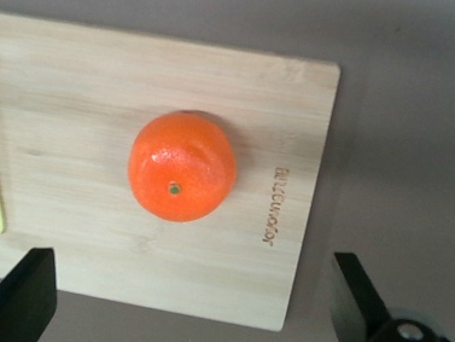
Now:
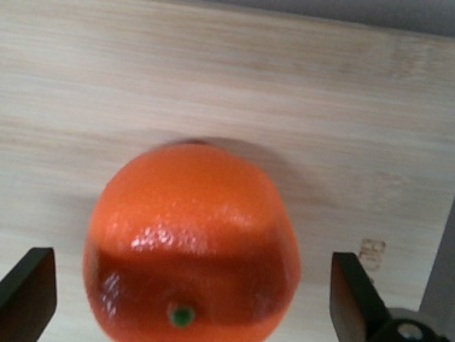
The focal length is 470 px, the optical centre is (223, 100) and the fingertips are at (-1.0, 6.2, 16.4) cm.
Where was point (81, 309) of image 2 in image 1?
[122, 207]
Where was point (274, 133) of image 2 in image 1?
[226, 108]
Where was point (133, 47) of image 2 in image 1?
[153, 63]
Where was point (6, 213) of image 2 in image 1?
[83, 150]
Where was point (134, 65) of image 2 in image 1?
[153, 72]
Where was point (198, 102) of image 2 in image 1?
[186, 91]
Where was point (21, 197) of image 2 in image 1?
[91, 142]
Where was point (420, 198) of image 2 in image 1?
[305, 145]
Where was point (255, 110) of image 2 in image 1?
[216, 96]
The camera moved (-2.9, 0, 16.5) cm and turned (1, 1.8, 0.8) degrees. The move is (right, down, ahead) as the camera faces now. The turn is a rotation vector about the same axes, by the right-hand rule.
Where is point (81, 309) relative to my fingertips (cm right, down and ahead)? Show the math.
In image 1: (122, 207)
Lens distortion: small
Corrected for the turn = (122, 207) rotated by (-1, -1.8, -0.8) degrees = (108, 218)
Shift in y = 218 - 309 = -91 px
Pixels from centre = 218 - 100 = 118 px
Depth = (focal length * move down - pixels from centre * move ahead) / shift = (470 * 0 - 118 * 16.5) / (-91) = (0 - 1947) / (-91) = -1947 / (-91) = 21.4 cm
Right of the camera = (x - centre x) * depth / focal length = (81 - 223) * 21.4 / 470 = -6.5 cm
Down from the camera = (y - centre y) * depth / focal length = (309 - 100) * 21.4 / 470 = 9.5 cm
From the fingertips = (right, down, depth) - fingertips = (-6.5, 9.5, 21.4) - (-1.0, 6.2, 16.4) = (-5.5, 3.3, 5.0) cm
If I closed now, would that point be between the fingertips? no
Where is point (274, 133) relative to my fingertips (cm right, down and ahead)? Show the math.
In image 1: (226, 108)
Lens distortion: small
Corrected for the turn = (226, 108) rotated by (-1, -1.8, -0.8) degrees = (211, 116)
Shift in x = 211 - 274 = -63 px
Pixels from centre = 211 - 223 = -12 px
Depth = (focal length * move right - pixels from centre * move ahead) / shift = (470 * (-2.9) - (-12) * 16.5) / (-63) = (-1363 - (-198)) / (-63) = -1165 / (-63) = 18.5 cm
Right of the camera = (x - centre x) * depth / focal length = (274 - 223) * 18.5 / 470 = 2.0 cm
Down from the camera = (y - centre y) * depth / focal length = (133 - 100) * 18.5 / 470 = 1.3 cm
From the fingertips = (right, down, depth) - fingertips = (2.0, 1.3, 18.5) - (-1.0, 6.2, 16.4) = (3.0, -4.9, 2.1) cm
If I closed now, would that point be between the fingertips? no
